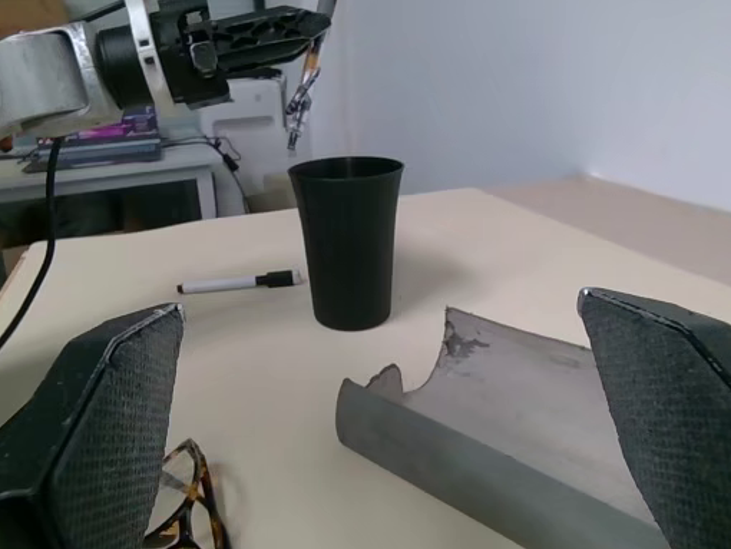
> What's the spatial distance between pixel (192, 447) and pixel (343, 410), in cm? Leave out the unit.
7.7
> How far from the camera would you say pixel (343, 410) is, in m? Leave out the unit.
0.290
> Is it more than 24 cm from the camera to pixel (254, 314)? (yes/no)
yes
